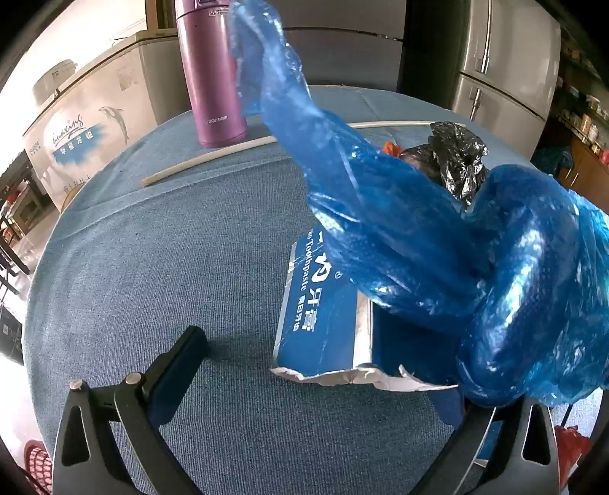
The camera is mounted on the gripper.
Out of pixel column 470, row 110 and pixel column 132, row 345, the one further from the camera is pixel column 470, row 110.
Looking through the camera, pixel column 125, row 139 is about 62.2 cm away.
Relative to the camera, pixel column 144, row 191 sits at a depth of 19.1 cm.
The camera's distance to pixel column 136, row 215 comes out to 16.9 cm.
